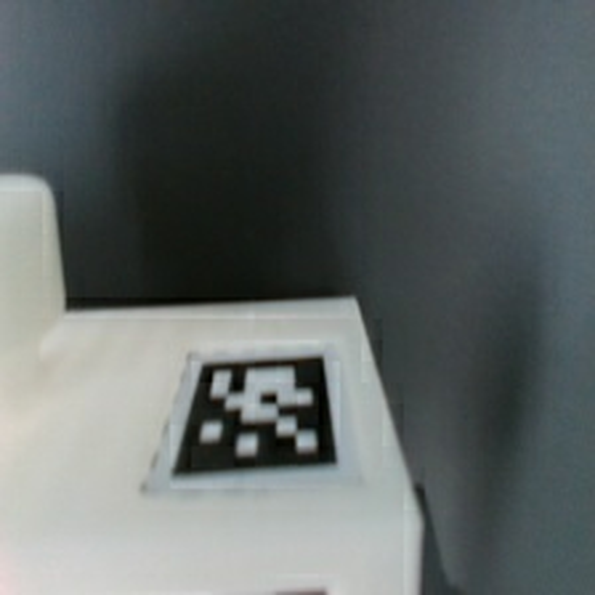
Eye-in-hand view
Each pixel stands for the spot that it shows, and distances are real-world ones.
A straight line from the spot at pixel [452, 142] to the spot at pixel [75, 86] would be 7.3cm long.
The direct distance between the spot at pixel [386, 272] and the spot at pixel [484, 455] works out to 3.5cm.
The distance between the lens and the spot at pixel [580, 168] is 8.7cm.
The distance from the camera to the spot at pixel [484, 455] comes out to 9.7cm.
The spot at pixel [386, 272] sits 8.8cm from the camera.
The actual distance between the spot at pixel [75, 224] and the spot at pixel [139, 115] is close to 1.8cm.
The camera sees the spot at pixel [75, 86] at a depth of 7.9cm.
The depth of the spot at pixel [139, 115] is 8.0cm.
